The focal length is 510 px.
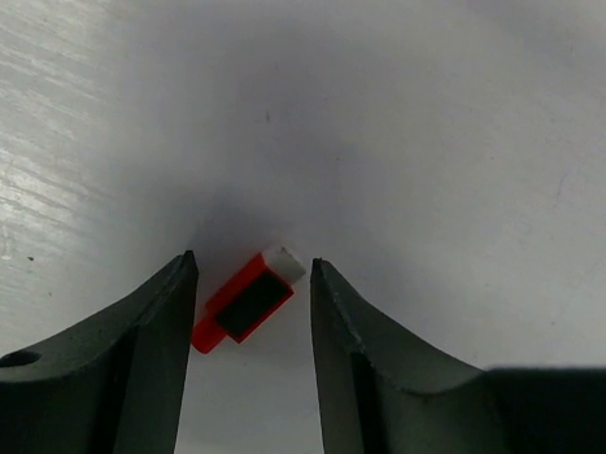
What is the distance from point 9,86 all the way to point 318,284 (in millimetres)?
92

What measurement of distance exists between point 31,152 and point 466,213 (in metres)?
0.132

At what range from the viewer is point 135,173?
0.137 meters

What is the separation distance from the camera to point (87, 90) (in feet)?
0.416

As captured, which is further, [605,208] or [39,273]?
[605,208]

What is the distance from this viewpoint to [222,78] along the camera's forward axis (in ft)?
0.440

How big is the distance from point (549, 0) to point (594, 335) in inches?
5.01

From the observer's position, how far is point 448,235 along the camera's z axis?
170 mm

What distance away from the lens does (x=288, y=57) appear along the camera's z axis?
13.7cm

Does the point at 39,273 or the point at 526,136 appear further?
the point at 526,136

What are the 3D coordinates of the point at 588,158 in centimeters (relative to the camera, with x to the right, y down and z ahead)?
(9.5, -2.3, 17.3)

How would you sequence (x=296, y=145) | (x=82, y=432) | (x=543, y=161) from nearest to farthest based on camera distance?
1. (x=82, y=432)
2. (x=296, y=145)
3. (x=543, y=161)

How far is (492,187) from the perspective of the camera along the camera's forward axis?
16.8 centimetres

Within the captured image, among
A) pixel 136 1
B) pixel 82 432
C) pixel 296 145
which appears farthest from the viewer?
pixel 296 145

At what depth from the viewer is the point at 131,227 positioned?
5.61 inches

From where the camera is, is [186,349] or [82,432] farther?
[186,349]

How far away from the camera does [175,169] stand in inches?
5.51

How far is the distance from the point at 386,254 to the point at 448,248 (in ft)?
0.072

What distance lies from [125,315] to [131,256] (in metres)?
0.053

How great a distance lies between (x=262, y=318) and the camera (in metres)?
0.156

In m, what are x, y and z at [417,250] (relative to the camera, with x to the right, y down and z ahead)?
(0.037, 0.008, 0.169)

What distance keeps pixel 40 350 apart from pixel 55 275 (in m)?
0.072

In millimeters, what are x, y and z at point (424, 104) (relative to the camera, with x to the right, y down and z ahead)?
(36, -36, 151)
